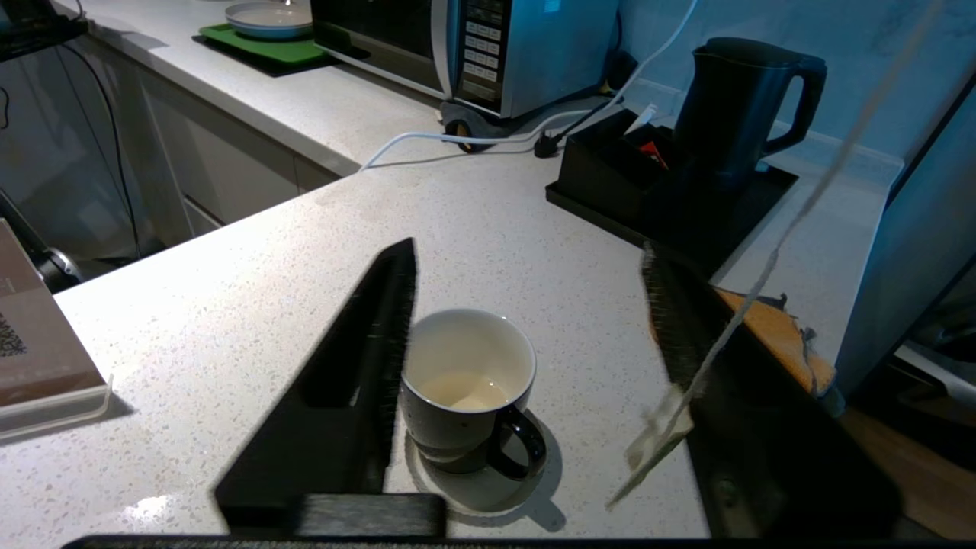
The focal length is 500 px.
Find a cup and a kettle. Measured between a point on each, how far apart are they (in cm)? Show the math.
Cup: pixel (469, 364), depth ≈ 35.5 cm
Kettle: pixel (747, 69), depth ≈ 64.1 cm
Offset in the image plane ≈ 48.6 cm
Depth offset = 64.1 - 35.5 = 28.6 cm
Straight-line distance = √(offset in the image plane² + depth offset²) = √(48.6² + 28.6²) = 56.4 cm
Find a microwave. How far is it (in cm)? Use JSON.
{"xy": [499, 56], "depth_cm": 74.0}
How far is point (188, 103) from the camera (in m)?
1.070
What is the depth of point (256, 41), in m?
1.041
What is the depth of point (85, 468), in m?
0.343
